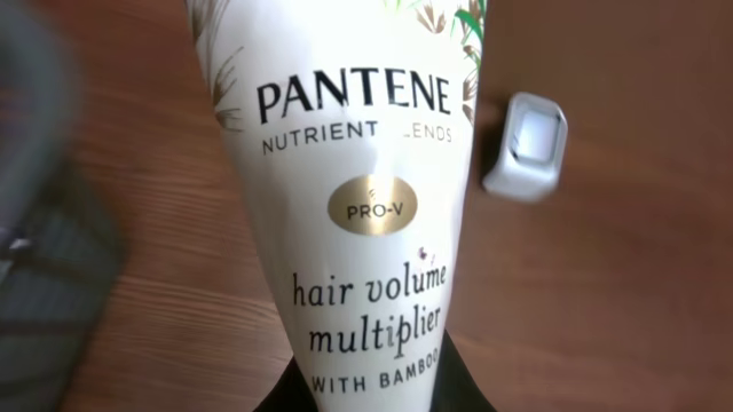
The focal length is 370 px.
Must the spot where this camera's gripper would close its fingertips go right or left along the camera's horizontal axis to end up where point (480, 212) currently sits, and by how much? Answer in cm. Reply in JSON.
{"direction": "right", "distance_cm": 16.5}

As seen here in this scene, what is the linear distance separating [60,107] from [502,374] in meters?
0.629

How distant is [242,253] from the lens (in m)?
0.434

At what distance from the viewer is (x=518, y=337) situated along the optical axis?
1.625ft

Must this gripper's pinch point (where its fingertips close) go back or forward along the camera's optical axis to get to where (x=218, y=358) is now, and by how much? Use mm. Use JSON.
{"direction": "forward", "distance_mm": 297}

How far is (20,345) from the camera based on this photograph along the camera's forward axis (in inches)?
12.85

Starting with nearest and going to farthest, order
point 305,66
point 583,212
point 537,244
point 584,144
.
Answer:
point 305,66 < point 537,244 < point 583,212 < point 584,144

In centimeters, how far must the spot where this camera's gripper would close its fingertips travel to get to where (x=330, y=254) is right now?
3.8

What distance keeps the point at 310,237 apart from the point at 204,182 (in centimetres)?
42.6

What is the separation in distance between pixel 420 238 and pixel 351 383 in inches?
1.19

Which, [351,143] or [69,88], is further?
[69,88]

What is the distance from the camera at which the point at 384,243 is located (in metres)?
0.067

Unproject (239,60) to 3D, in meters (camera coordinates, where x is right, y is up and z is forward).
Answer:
(-0.023, 0.027, 0.067)

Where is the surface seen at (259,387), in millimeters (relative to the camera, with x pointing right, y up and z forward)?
(-116, -192, 394)

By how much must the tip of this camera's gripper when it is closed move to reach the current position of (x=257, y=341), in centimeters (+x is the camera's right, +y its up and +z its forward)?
(-12.1, -11.4, 31.2)

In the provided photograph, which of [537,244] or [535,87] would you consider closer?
[537,244]

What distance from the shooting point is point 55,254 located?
0.359 meters

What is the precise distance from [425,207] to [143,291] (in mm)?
420

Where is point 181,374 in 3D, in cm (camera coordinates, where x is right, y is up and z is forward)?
(-19.2, -17.2, 37.8)

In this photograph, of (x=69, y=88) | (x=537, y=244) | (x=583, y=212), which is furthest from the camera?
(x=583, y=212)

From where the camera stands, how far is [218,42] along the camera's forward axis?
0.069m

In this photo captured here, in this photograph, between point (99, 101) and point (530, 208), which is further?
point (530, 208)

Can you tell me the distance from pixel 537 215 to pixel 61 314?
1.963ft

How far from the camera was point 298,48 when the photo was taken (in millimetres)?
64

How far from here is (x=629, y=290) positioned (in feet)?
1.879

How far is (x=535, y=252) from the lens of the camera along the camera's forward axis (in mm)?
548

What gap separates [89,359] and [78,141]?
243mm
